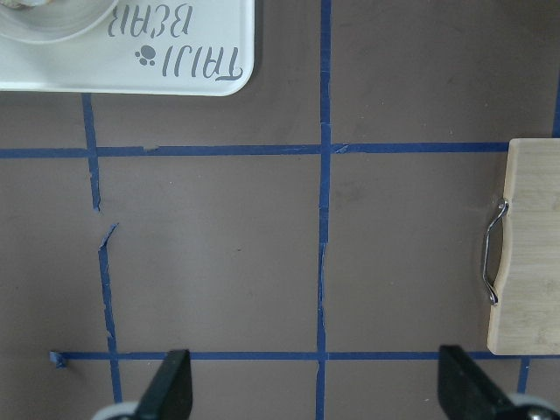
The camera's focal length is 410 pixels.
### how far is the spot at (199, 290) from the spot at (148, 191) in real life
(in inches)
about 4.9in

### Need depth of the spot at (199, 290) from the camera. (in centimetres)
about 45.7cm

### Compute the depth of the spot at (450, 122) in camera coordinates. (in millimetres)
about 414mm

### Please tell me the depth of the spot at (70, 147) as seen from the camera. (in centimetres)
about 42.5cm

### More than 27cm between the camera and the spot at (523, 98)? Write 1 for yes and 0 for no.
1

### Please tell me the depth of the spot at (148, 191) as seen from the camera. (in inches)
about 17.1in

